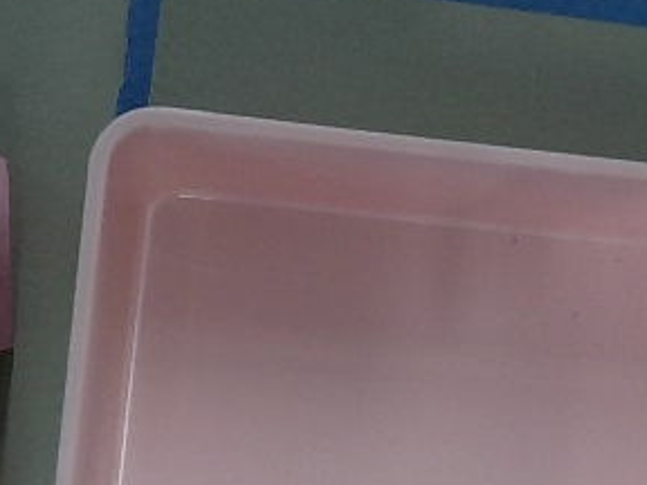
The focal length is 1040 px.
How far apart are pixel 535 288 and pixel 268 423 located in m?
0.100

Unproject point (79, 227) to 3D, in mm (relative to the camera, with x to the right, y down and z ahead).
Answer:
(-79, -5, 332)

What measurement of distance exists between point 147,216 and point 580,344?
0.151m

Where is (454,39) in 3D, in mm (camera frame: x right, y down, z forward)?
(43, -67, 354)

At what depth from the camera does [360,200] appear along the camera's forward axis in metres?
0.327

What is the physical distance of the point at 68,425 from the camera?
0.226 metres

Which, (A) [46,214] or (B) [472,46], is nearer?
(A) [46,214]

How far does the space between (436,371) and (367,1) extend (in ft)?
0.410

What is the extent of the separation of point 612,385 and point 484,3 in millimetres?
135

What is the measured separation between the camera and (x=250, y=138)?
0.801 feet

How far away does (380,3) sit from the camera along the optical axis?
35.0cm

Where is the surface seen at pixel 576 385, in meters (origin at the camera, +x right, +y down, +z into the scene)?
(0.084, 0.048, 0.355)

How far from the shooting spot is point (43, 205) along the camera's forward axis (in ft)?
1.085

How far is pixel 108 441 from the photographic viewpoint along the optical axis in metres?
0.323

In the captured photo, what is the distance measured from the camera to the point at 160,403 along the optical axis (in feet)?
1.095

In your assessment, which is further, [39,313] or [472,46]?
[472,46]

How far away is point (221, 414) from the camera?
1.104ft

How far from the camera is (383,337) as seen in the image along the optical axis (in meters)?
0.345

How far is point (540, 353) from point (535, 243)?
0.037 metres

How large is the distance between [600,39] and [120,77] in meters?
0.161
